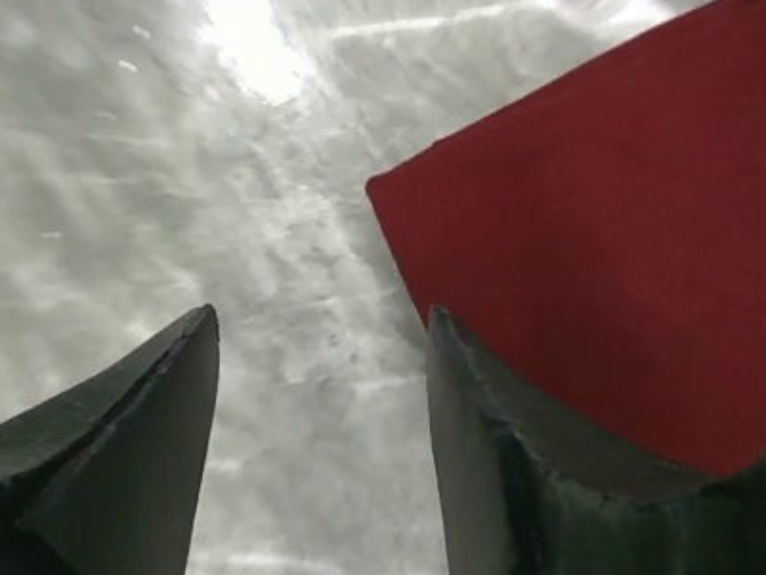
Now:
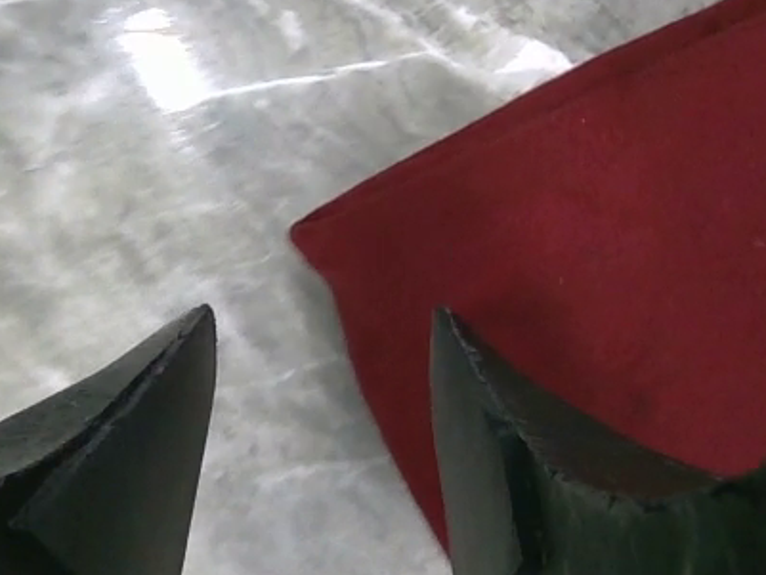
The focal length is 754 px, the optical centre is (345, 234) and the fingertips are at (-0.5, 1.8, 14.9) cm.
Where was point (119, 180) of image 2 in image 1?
[257, 105]
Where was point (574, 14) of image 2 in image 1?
out of view
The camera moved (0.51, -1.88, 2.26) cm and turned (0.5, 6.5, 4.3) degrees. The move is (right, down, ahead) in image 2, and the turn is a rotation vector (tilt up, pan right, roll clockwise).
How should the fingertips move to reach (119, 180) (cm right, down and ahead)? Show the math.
Same point in image 1: (257, 105)
Lens distortion: small
With the camera's turn undone = (257, 105) rotated by (-0.5, -6.5, -4.3) degrees = (160, 120)
Shift in y = 120 - 180 = -60 px
Pixels from centre = 120 - 234 = -114 px
Depth = (focal length · move down - pixels from centre · move ahead) / shift = (754 · (-1.88) - (-114) · 2.26) / (-60) = (-1417.52 - (-257.64)) / (-60) = -1159.88 / (-60) = 19.3 cm
Right of the camera = (x - centre x) · depth / focal length = (119 - 345) · 19.3 / 754 = -5.8 cm
Down from the camera = (y - centre y) · depth / focal length = (180 - 234) · 19.3 / 754 = -1.4 cm
Offset = (right, down, depth) - fingertips = (-5.8, -1.4, 19.3) - (-0.5, 1.8, 14.9) = (-5.3, -3.2, 4.4) cm
If I closed now, would that point be between the fingertips? no
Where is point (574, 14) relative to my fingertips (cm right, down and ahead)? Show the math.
Same point in image 1: out of view, so can't triangulate
Depth by eye ≈ 17.1 cm
Right of the camera = (x - centre x) · depth / focal length = (574 - 345) · 17.1 / 754 = 5.2 cm
Down from the camera = (y - centre y) · depth / focal length = (14 - 234) · 17.1 / 754 = -5.0 cm
Offset = (right, down, depth) - fingertips = (5.2, -5.0, 17.1) - (-0.5, 1.8, 14.9) = (5.7, -6.8, 2.2) cm
If I closed now, would that point be between the fingertips? no
